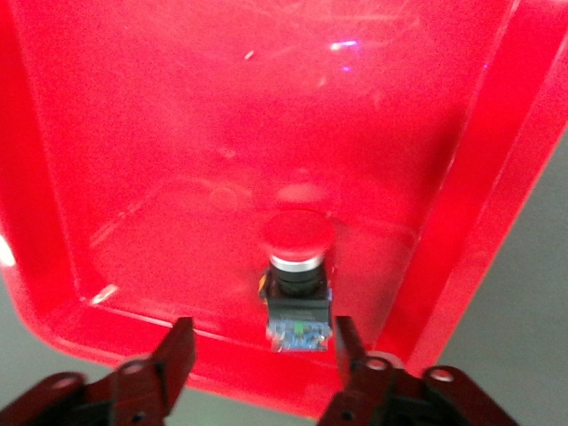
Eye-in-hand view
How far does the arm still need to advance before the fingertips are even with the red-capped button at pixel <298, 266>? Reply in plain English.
Counting only the direction the gripper points, the red-capped button at pixel <298, 266> is ahead of the jaw tips by 0.7 in.
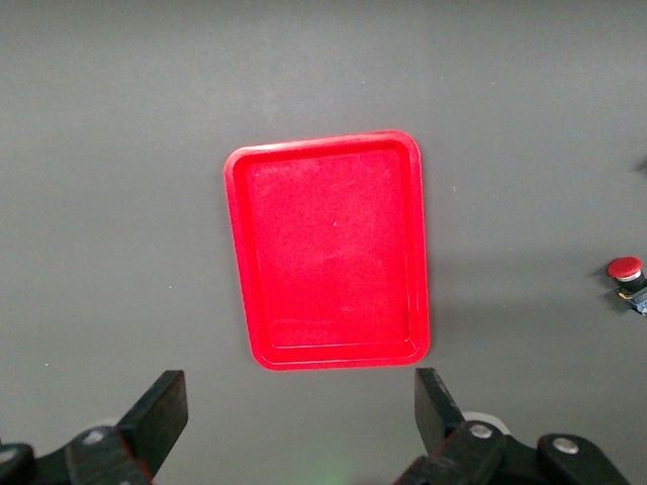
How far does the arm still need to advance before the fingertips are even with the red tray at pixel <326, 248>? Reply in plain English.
Counting only the direction the gripper points, the red tray at pixel <326, 248> is ahead of the jaw tips by 16.3 in.
